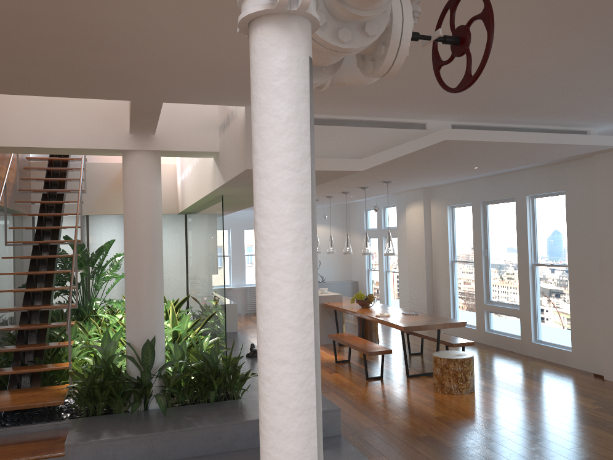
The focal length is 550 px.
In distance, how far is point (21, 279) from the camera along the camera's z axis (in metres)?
8.06

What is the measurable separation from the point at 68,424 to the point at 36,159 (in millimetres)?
4373

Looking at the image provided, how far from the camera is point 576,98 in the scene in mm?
3865

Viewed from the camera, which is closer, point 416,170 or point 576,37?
point 576,37

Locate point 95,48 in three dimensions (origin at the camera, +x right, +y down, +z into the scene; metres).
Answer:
(-1.02, -0.87, 2.62)

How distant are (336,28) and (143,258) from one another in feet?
12.7

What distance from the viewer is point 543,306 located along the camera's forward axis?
7783 millimetres

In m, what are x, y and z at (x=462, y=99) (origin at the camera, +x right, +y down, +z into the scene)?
(1.08, -0.91, 3.79)

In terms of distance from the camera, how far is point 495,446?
4558 millimetres

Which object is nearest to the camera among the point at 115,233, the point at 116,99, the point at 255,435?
the point at 116,99

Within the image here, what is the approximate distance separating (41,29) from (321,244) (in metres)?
11.7

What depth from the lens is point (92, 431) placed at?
4108 millimetres

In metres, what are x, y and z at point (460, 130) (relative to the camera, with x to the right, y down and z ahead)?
(1.23, -0.80, 4.36)

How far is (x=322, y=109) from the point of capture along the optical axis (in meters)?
3.96

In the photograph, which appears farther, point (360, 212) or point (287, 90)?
point (360, 212)

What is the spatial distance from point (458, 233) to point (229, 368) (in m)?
6.02

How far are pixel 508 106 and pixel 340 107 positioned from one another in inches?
49.4

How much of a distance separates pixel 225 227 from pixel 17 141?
9386 millimetres

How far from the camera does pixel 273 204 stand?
87cm

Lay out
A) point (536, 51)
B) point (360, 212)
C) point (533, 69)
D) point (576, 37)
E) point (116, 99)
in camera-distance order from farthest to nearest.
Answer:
point (360, 212) > point (116, 99) > point (533, 69) > point (536, 51) > point (576, 37)

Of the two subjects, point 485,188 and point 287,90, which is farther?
point 485,188

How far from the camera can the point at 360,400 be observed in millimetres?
5981

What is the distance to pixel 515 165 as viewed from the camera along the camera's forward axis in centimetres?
605
